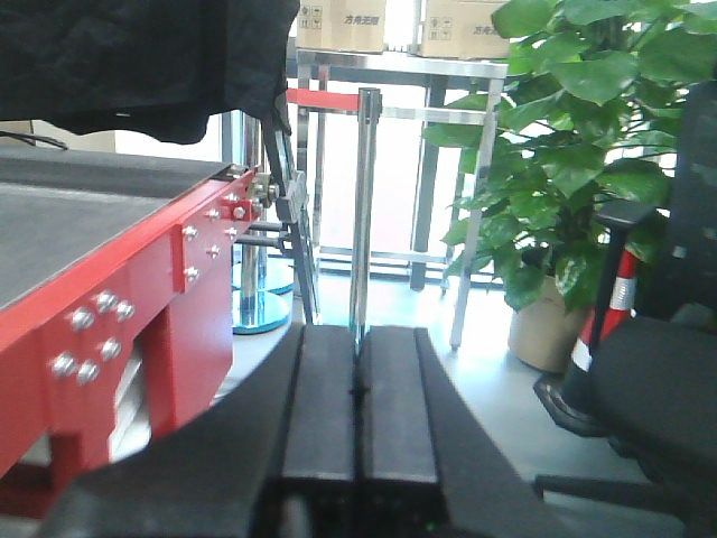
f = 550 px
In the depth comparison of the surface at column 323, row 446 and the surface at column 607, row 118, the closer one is the surface at column 323, row 446.
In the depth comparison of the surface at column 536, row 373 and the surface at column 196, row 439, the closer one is the surface at column 196, row 439.
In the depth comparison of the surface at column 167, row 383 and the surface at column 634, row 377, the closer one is the surface at column 167, row 383.
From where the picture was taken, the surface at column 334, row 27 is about 1587 mm away.
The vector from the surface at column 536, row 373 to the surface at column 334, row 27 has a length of 1242 mm.
